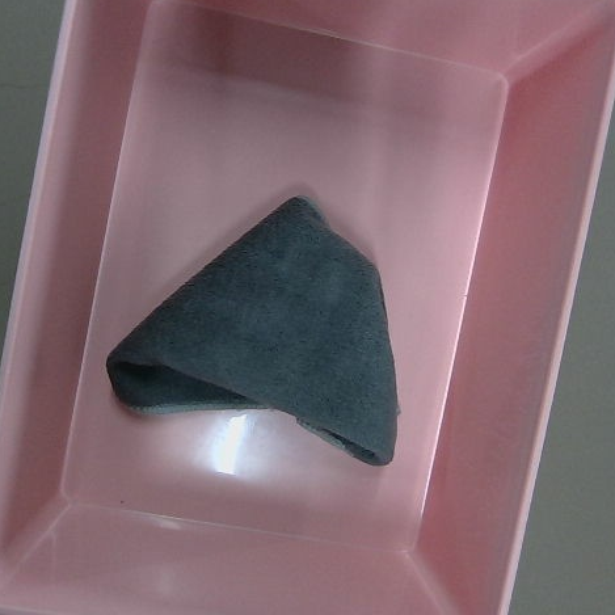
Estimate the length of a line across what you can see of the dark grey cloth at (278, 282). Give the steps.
Real span ~ 13.0 cm
Opposite edges: (250, 408), (298, 196)
Span in the image = sqrt((298 - 250)**2 + (408 - 196)**2) = 217 px
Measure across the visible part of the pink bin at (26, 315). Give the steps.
Real span ~ 24.6 cm
Opposite edges: (22, 249), (562, 343)
Span in the image = sqrt((562 - 22)**2 + (343 - 249)**2) = 548 px
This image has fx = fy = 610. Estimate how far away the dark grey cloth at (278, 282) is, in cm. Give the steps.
Distance from the camera = focal length * real span / span in the image = 610 * 13.0 / 217 = 36.5 cm
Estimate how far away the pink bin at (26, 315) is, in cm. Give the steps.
Distance from the camera = focal length * real span / span in the image = 610 * 24.6 / 548 = 27.4 cm
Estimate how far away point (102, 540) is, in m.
0.339
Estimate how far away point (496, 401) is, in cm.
32.7
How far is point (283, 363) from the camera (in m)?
0.337
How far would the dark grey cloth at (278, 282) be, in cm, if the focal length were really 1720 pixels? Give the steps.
Distance from the camera = focal length * real span / span in the image = 1720 * 13.0 / 217 = 103.0 cm
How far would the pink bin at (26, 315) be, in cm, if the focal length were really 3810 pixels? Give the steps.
Distance from the camera = focal length * real span / span in the image = 3810 * 24.6 / 548 = 171.0 cm
